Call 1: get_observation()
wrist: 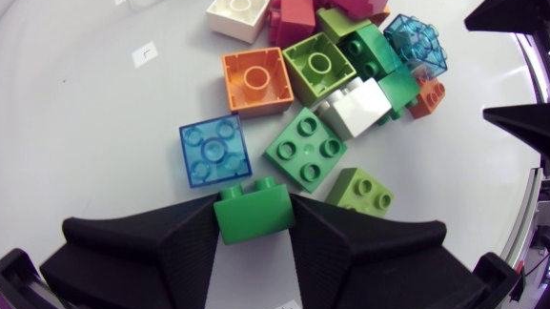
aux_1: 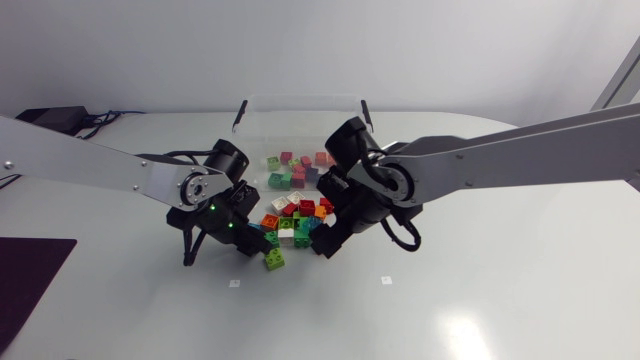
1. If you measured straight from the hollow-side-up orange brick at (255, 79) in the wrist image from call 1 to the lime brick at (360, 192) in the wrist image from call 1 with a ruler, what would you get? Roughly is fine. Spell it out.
Eighty millimetres
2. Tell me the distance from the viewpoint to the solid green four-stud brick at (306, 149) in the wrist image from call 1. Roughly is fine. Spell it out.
One hundred six millimetres
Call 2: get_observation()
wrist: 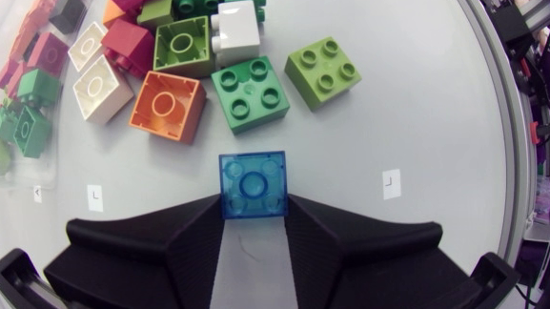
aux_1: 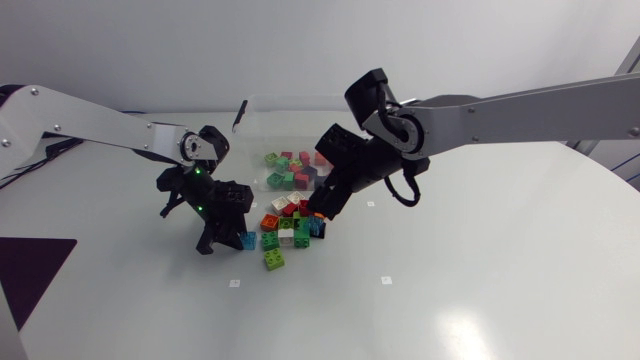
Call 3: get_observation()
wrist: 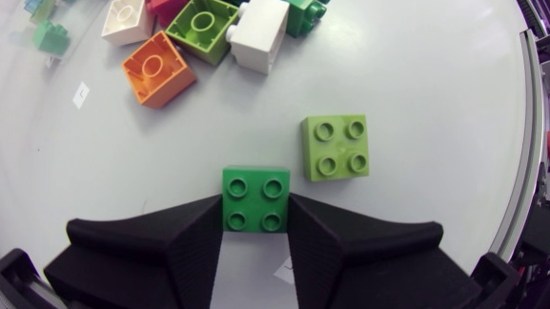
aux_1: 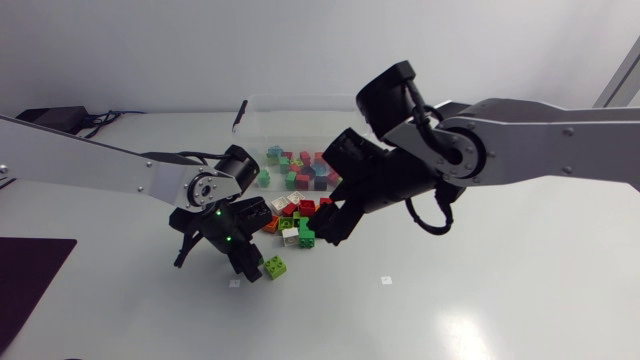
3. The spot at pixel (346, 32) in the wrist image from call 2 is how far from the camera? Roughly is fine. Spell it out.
One hundred thirty-three millimetres
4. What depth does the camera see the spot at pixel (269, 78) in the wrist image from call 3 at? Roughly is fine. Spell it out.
One hundred eighteen millimetres
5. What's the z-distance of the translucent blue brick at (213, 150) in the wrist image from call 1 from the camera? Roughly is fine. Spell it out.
One hundred one millimetres
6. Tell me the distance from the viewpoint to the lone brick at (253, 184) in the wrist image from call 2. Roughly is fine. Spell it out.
One hundred millimetres
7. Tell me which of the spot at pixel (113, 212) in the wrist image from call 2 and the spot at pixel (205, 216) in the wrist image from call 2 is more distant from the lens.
The spot at pixel (113, 212) in the wrist image from call 2
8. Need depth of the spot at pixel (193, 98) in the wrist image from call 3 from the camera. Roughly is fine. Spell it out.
One hundred seventeen millimetres
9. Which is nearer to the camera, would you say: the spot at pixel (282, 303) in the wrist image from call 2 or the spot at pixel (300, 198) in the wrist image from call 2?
The spot at pixel (300, 198) in the wrist image from call 2
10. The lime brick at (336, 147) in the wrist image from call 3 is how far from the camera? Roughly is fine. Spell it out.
One hundred one millimetres
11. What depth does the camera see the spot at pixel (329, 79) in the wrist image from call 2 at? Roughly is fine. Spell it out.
One hundred seven millimetres
